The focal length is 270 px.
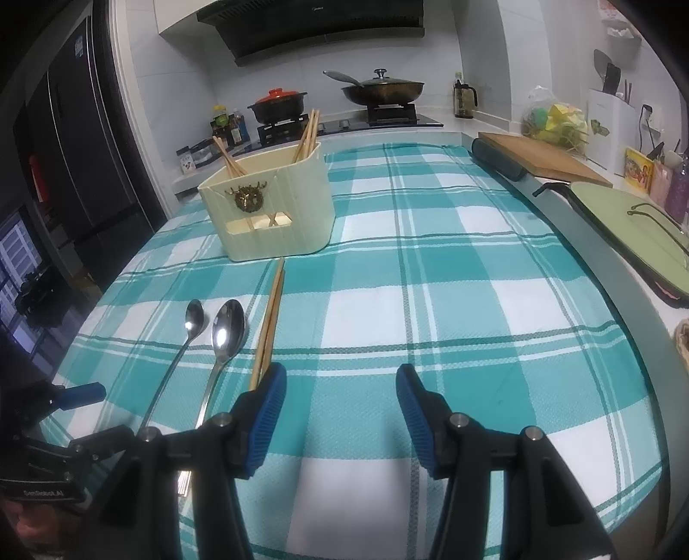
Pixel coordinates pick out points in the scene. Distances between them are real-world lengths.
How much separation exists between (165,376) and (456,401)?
11.24 inches

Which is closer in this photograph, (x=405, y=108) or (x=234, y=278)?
(x=234, y=278)

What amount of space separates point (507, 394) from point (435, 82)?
1.376 metres

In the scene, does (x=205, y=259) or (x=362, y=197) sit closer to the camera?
(x=205, y=259)

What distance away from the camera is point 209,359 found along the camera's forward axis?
0.243 meters

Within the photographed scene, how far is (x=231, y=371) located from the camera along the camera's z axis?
231 millimetres

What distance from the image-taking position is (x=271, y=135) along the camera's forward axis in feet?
2.897

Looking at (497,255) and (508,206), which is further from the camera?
(508,206)

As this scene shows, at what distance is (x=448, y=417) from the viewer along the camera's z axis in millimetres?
77

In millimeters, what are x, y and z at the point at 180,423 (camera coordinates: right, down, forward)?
(-148, 116, 193)

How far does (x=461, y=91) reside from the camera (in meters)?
0.818

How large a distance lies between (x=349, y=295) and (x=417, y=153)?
57.3cm

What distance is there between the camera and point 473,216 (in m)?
0.356

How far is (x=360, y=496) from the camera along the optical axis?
0.138 meters

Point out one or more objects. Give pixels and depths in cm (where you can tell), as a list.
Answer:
- red-lidded pot (278,104): 79.4 cm
- wooden cutting board (543,160): 33.4 cm
- holder (271,203): 29.7 cm
- spoons (226,332): 24.2 cm
- chopsticks (269,319): 26.9 cm
- green tray (625,224)

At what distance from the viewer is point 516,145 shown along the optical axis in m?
0.411

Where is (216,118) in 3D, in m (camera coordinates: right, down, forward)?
(-0.596, -0.867, 0.959)

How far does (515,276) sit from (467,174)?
35.7 centimetres
